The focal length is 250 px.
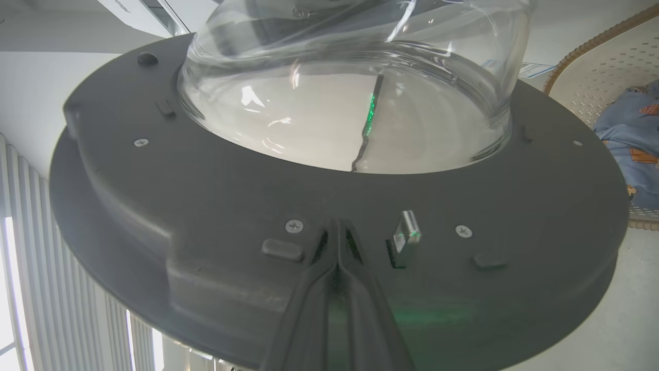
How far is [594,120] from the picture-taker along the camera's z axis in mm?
352

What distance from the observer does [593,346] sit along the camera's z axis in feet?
1.24

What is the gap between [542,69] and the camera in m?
0.51

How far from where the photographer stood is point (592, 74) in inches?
13.36

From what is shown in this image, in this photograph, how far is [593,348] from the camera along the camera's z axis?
1.235ft

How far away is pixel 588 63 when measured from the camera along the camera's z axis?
33.4cm
